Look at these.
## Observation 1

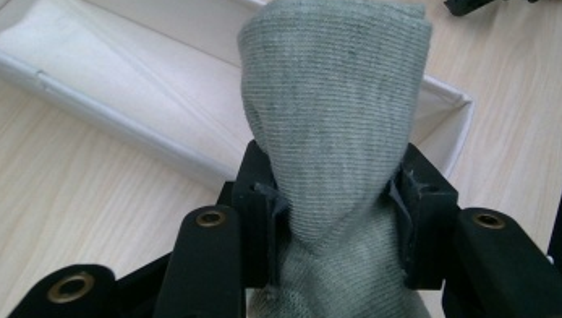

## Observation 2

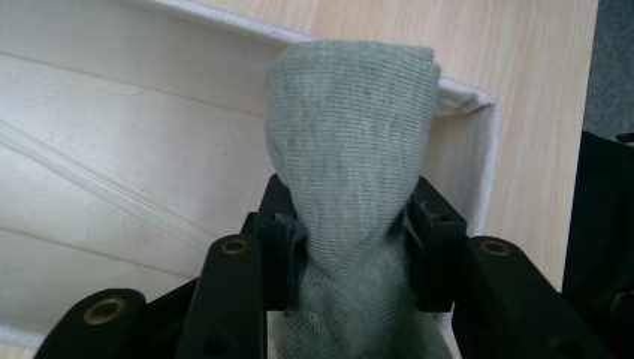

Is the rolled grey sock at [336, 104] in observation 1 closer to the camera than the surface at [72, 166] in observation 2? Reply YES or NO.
YES
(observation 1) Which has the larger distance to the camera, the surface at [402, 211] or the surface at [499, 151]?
surface at [499, 151]
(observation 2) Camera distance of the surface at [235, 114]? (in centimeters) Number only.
19.2
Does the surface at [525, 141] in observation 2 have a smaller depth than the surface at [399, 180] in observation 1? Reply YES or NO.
NO
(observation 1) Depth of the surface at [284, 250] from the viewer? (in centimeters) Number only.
8.7
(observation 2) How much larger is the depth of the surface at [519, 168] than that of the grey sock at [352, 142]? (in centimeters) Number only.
12.8
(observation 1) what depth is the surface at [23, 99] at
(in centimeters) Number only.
31.8
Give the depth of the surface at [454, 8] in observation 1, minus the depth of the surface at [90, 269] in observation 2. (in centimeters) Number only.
13.6
